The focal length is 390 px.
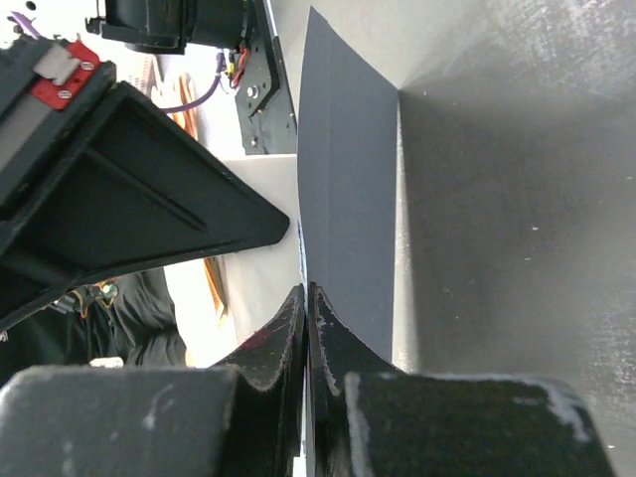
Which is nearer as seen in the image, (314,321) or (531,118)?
(314,321)

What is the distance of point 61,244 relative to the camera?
0.400 ft

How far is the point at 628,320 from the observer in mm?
159

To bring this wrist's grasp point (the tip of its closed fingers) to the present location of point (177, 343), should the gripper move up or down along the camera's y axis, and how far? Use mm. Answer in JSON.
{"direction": "down", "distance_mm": 221}

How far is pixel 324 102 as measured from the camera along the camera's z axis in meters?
0.167

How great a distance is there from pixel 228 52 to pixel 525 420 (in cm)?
51.8

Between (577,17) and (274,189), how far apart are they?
0.147 metres

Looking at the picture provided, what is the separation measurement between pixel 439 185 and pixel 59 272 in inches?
7.72

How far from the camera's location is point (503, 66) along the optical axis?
191 mm

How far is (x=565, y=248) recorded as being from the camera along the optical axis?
176 millimetres

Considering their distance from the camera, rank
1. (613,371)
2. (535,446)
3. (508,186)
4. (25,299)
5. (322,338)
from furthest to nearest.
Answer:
(508,186), (613,371), (25,299), (322,338), (535,446)

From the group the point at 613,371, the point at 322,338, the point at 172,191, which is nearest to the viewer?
the point at 322,338

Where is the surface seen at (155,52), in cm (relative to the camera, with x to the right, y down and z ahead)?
(-16.1, -18.8, 38.1)

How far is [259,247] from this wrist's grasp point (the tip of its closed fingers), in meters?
0.031

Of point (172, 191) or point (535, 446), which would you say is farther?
point (172, 191)

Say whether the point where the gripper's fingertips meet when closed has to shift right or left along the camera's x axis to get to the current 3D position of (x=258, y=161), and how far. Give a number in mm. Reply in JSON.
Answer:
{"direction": "left", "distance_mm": 21}

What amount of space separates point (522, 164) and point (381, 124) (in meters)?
0.078

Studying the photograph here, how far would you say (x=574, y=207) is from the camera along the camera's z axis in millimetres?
171

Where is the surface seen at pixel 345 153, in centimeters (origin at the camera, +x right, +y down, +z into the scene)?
(1.3, -4.1, 18.2)

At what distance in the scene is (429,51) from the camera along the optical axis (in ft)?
0.746

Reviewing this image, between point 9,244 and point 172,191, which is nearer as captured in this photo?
point 9,244

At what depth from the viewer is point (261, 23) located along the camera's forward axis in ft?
1.258

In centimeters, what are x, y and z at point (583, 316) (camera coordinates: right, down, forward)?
(11.9, 3.4, 17.3)

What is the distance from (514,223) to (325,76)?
0.388 feet

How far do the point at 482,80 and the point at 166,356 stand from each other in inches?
35.92

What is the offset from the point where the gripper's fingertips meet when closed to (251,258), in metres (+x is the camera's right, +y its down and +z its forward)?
(-0.024, -0.013, 0.014)

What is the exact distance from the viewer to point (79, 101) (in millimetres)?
105
